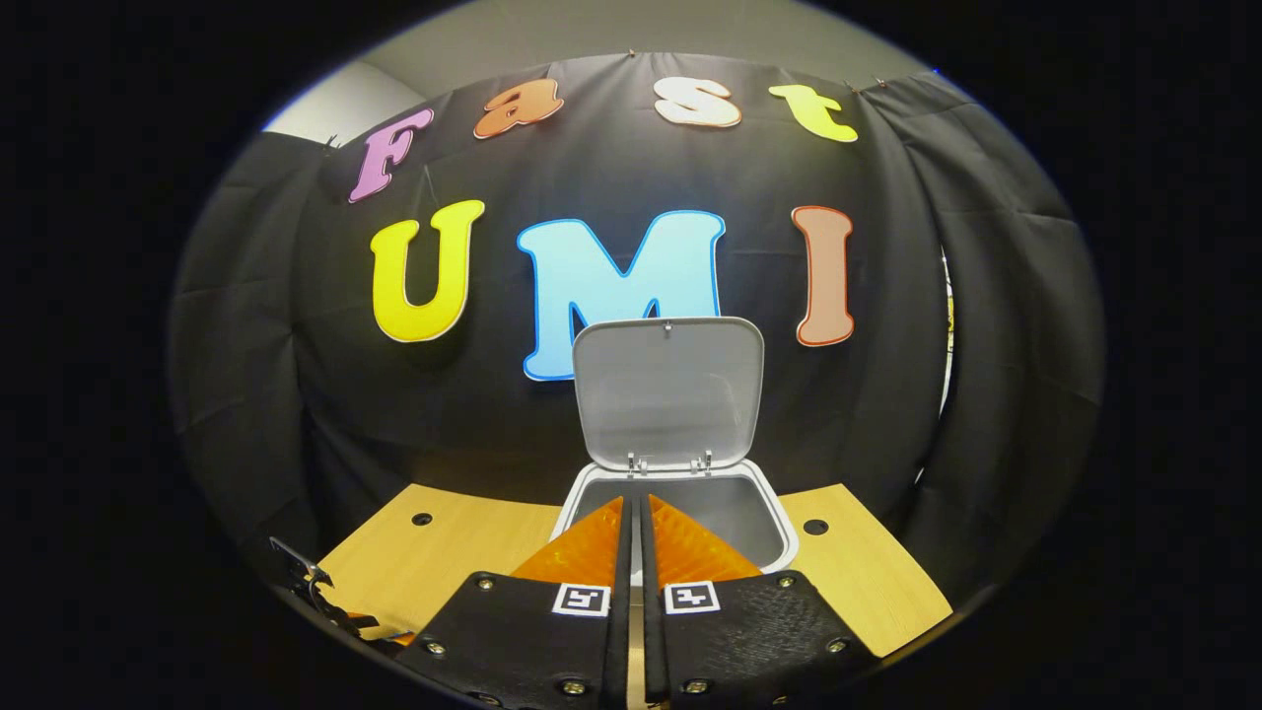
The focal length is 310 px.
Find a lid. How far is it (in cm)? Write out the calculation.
Location: (667, 371)
Edges: (577, 396), (760, 391)
Size in pixels = √((760 - 577)² + (396 - 391)²) = 183 px
Physical size ≈ 19.2 cm
Depth = focal length × physical size / size in pixels = 310 × 19.2 / 183 = 32.5 cm
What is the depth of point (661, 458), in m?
0.350
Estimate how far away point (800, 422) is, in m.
0.552
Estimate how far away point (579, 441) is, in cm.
55.6
